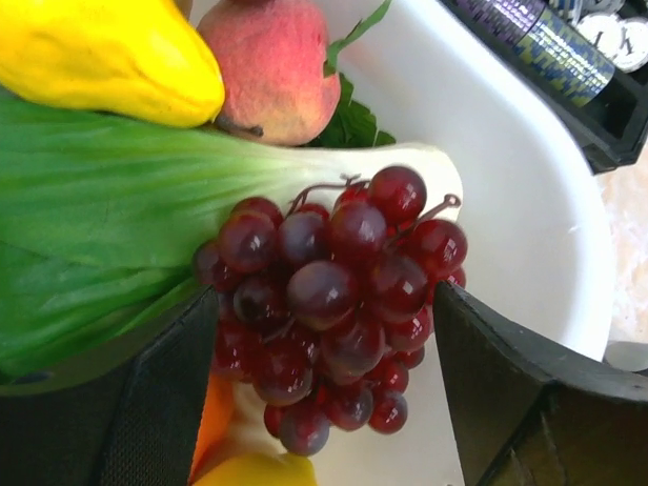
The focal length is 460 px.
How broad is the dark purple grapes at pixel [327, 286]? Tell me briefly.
The dark purple grapes at pixel [327, 286]: about 2.2 centimetres.
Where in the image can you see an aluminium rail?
I can't tell, because I don't see any aluminium rail.
